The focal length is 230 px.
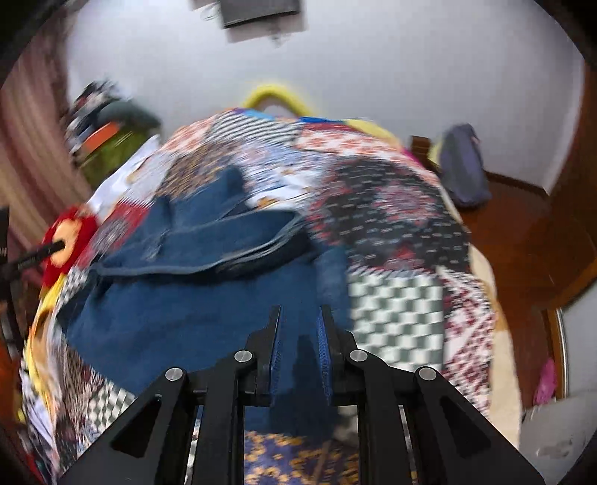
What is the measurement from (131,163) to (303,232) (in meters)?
0.932

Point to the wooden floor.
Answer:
(522, 231)

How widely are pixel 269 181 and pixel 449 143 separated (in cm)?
118.9

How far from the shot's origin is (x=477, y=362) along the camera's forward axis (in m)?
0.159

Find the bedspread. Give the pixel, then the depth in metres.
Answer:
(396, 231), 0.282 metres

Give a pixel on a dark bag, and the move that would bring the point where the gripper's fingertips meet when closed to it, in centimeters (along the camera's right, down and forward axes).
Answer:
(462, 168), offset (86.6, -48.3, 81.7)

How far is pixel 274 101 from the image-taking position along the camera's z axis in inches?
42.88

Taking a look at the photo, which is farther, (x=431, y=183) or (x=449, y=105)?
(x=449, y=105)

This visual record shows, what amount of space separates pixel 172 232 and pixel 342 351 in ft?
0.901

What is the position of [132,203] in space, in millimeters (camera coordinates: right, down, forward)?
(-413, -118, 441)

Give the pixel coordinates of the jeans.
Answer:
(194, 299)

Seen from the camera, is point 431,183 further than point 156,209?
Yes

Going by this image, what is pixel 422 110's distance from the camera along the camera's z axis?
979 millimetres

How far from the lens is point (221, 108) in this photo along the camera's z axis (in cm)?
117.6

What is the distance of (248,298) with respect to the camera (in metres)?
0.219

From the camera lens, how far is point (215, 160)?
0.449 metres

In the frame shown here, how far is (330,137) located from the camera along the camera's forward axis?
1.552 feet

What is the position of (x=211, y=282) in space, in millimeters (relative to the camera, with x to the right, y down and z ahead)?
(-95, 32, 228)

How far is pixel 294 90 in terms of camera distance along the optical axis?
1.050 metres

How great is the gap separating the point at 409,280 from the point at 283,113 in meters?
1.245

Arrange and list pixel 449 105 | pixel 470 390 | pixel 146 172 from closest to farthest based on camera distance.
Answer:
pixel 470 390 → pixel 146 172 → pixel 449 105
